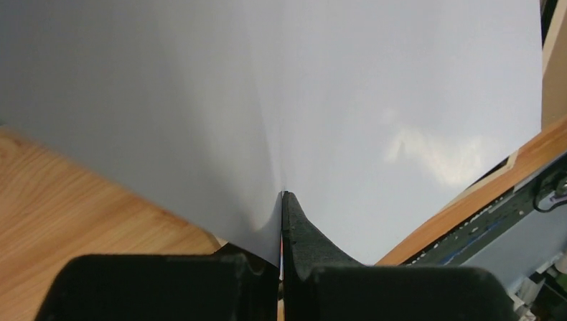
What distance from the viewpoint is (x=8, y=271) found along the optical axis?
192mm

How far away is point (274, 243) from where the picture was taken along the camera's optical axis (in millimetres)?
88

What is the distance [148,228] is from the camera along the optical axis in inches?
8.71

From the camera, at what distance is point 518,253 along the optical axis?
2.183ft

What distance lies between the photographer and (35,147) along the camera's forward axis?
163 mm

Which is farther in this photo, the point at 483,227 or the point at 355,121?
the point at 483,227

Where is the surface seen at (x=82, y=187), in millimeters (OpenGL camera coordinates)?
(-120, -16, -185)

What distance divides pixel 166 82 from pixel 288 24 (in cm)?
7.1

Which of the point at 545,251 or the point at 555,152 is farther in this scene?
the point at 545,251

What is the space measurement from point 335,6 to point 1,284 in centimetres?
26.8

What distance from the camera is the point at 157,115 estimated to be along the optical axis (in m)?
0.165

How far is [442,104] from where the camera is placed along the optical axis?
0.253m

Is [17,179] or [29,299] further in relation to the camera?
[29,299]

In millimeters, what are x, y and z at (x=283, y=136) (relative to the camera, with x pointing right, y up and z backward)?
(0, 15, -197)

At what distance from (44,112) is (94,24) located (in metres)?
0.048

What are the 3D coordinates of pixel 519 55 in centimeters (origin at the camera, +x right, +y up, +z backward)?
(20.7, 9.2, -26.8)

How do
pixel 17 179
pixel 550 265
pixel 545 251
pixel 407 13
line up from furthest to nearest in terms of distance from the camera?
pixel 550 265
pixel 545 251
pixel 407 13
pixel 17 179

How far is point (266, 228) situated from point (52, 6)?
130 mm

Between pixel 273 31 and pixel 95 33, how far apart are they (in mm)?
84

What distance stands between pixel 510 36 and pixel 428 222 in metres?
0.235

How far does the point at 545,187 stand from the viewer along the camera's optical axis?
514 millimetres

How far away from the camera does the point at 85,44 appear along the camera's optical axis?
0.136 m

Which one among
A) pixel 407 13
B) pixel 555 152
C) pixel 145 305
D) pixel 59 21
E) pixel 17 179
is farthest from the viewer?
pixel 555 152
